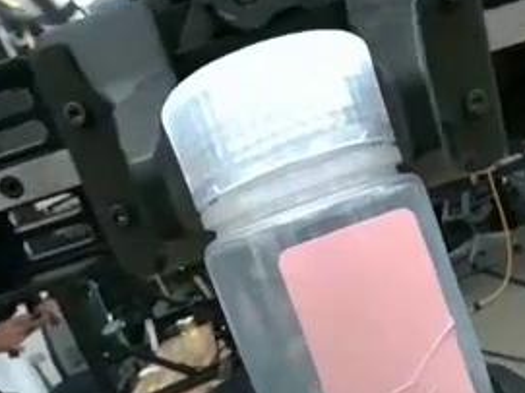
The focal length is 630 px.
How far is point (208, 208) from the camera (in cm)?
8.6
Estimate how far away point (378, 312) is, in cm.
8.3
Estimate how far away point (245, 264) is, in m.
0.084
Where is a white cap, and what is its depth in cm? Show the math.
Location: (279, 105)
Edge pixels: (173, 147), (374, 75)
Apparent size = √((374 − 173)² + (147 − 75)²) = 214 px
Real size ≈ 3.0 cm
Depth = focal length × real size / apparent size = 630 × 3.0 / 214 = 8.8 cm
